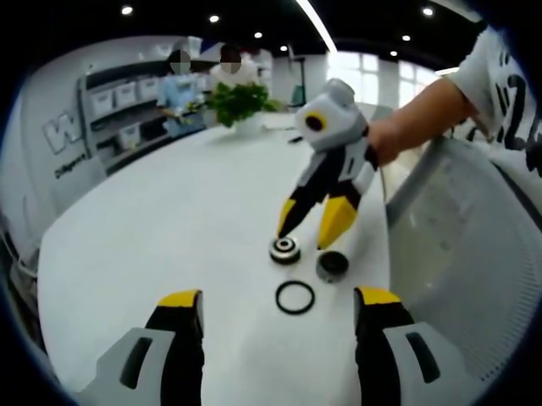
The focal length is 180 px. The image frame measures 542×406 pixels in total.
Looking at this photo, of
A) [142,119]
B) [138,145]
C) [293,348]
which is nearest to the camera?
[293,348]

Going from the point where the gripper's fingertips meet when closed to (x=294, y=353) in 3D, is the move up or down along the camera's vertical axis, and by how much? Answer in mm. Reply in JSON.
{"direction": "down", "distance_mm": 86}

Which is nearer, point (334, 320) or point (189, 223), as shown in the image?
point (334, 320)

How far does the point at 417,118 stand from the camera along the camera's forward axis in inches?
7.58

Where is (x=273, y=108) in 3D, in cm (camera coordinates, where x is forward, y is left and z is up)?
(78.2, 1.2, 48.2)

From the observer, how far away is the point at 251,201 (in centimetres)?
36.6

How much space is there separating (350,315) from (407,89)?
5.369 m

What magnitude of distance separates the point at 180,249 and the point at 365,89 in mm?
5151

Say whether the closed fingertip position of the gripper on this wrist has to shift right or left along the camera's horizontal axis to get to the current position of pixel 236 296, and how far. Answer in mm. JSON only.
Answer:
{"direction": "left", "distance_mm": 50}

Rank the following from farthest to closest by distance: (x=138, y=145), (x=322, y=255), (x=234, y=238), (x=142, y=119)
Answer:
(x=142, y=119)
(x=138, y=145)
(x=234, y=238)
(x=322, y=255)

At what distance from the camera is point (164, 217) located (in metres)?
0.335

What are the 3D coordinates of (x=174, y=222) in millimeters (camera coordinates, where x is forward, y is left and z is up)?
(318, 202, -30)

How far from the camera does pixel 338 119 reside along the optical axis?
0.577 ft

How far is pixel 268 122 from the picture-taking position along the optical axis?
124.5cm

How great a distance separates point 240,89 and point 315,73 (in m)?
4.569

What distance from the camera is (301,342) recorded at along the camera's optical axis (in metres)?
0.146

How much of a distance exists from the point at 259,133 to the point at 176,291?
2.855ft

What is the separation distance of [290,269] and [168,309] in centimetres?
17.5

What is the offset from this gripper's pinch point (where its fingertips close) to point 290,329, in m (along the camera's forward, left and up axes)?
(0.044, -0.013, -0.070)

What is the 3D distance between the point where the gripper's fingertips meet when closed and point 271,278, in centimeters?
10.6

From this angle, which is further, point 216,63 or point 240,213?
point 216,63

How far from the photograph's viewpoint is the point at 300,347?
141 mm

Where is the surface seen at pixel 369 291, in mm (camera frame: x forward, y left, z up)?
(93, -59, -52)

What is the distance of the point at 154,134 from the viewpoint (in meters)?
1.847

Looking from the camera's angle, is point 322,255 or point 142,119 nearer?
point 322,255

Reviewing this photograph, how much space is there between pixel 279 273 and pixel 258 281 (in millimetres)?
29

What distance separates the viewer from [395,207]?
0.314m
